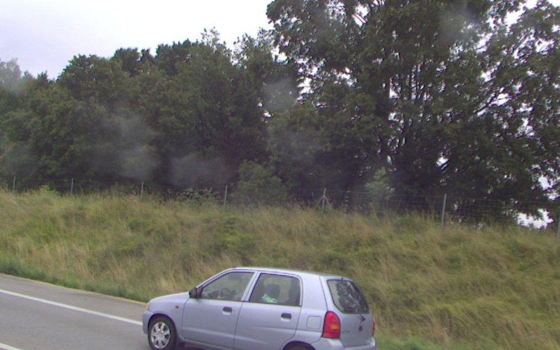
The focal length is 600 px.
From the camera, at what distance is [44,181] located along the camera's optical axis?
41.7m

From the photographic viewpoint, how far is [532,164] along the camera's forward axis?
29583mm

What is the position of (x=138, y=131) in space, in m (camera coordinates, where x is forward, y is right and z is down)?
(44.92, -10.35, -2.95)

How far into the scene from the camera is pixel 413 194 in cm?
2721

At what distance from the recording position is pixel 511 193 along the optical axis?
3004cm

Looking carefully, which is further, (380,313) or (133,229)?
(133,229)

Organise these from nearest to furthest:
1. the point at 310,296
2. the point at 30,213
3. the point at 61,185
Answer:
the point at 310,296 < the point at 30,213 < the point at 61,185

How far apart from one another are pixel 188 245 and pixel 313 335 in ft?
51.2

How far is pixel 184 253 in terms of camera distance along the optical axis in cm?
2197

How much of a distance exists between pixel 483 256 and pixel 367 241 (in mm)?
3899

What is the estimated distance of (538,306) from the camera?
1594 cm

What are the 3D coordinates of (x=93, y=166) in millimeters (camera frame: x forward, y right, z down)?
(41211, -12634, -485)

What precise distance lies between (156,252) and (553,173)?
18.7 meters

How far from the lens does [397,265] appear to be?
61.4 ft

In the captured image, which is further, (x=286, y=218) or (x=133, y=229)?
(x=133, y=229)

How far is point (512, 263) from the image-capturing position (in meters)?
17.6

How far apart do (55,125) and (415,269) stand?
30.4 metres

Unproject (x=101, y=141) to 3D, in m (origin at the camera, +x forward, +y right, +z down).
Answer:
(40.46, -11.80, -2.09)

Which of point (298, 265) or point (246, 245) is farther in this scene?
point (246, 245)

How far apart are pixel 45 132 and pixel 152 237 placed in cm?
2143

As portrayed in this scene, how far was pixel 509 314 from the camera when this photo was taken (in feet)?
50.9

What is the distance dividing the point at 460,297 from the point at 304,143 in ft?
36.9

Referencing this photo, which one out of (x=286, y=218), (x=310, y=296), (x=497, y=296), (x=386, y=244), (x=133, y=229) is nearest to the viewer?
(x=310, y=296)
